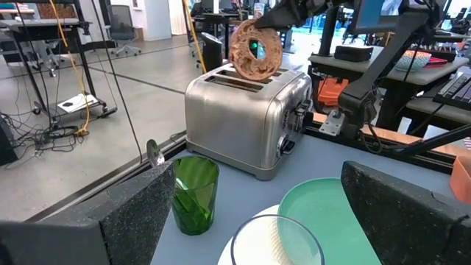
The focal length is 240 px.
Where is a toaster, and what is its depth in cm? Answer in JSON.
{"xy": [249, 116], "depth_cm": 49.9}
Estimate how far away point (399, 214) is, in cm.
7.3
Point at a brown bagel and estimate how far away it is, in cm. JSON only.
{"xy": [255, 69], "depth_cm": 43.9}
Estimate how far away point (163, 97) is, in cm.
351.4
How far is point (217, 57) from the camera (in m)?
1.645
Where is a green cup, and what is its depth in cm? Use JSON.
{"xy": [196, 169], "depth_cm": 41.9}
